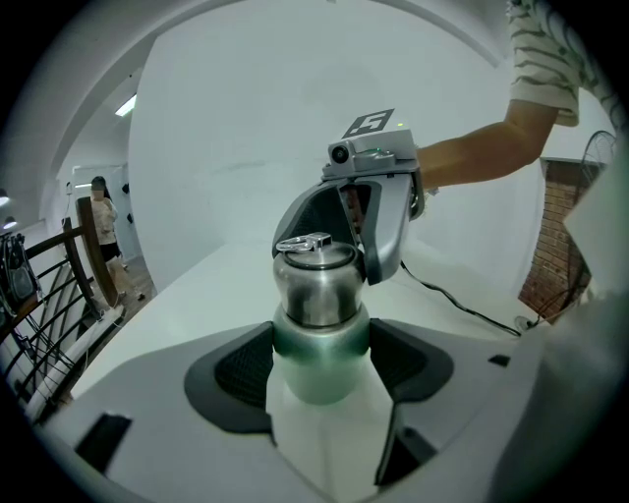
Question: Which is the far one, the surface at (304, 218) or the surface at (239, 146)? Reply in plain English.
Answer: The surface at (239, 146) is more distant.

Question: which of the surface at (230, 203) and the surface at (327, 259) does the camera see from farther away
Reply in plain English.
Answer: The surface at (230, 203) is deeper.

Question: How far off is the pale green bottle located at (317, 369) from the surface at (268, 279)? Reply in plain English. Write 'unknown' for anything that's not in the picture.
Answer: Straight line: 10.4 in.

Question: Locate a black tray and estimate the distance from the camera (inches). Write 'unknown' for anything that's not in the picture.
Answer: unknown

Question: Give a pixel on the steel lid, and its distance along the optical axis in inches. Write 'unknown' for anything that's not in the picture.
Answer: (317, 271), 2.7 in

